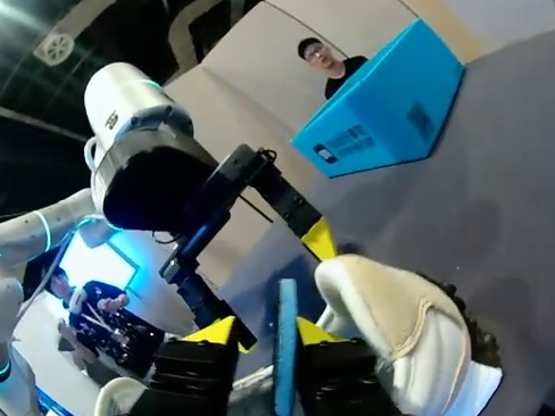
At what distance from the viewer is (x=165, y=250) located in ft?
5.922

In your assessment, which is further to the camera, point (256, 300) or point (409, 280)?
point (256, 300)

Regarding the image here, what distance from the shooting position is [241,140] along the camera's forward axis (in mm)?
1652

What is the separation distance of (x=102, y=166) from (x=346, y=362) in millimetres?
160

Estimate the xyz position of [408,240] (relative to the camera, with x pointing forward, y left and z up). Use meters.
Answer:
(0.228, -0.141, -0.032)

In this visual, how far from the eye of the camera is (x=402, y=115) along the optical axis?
0.919 ft

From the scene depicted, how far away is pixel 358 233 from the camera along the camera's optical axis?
32.6 centimetres

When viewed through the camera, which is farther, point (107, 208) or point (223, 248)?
point (223, 248)

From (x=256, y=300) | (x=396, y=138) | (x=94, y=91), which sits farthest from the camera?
(x=256, y=300)

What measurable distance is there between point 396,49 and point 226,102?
5.270ft

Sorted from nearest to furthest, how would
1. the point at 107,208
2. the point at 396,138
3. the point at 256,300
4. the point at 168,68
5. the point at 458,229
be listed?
the point at 107,208
the point at 458,229
the point at 396,138
the point at 256,300
the point at 168,68

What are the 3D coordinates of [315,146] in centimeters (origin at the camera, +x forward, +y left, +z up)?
(52.9, -8.7, 14.2)

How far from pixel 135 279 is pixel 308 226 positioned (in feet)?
6.462

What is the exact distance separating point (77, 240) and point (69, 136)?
342.2cm

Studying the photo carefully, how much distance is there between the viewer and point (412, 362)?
62 mm

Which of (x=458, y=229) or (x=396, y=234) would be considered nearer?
(x=458, y=229)

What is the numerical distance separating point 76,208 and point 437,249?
714 millimetres

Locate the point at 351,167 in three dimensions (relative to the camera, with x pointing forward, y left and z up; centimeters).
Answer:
(49.1, -15.9, 8.8)

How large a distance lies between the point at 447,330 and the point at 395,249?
0.595 ft

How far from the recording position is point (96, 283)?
1311 millimetres

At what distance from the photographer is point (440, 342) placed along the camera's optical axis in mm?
64

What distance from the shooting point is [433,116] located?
0.294m

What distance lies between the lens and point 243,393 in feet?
0.330
